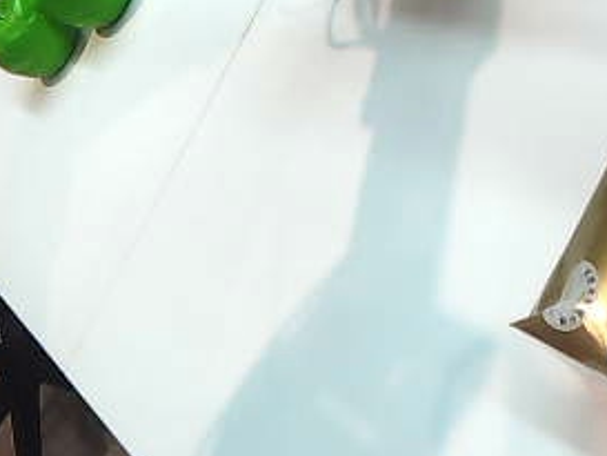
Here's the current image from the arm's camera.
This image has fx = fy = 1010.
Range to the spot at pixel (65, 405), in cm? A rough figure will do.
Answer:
217 centimetres
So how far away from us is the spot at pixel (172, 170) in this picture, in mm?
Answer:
680 millimetres
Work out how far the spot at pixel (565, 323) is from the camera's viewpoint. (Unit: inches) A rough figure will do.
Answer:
13 inches
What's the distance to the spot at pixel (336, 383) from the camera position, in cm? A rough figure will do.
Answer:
49 centimetres
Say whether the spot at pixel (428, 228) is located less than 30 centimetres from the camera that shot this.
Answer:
no
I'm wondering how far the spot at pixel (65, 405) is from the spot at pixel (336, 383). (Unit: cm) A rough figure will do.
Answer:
179 centimetres
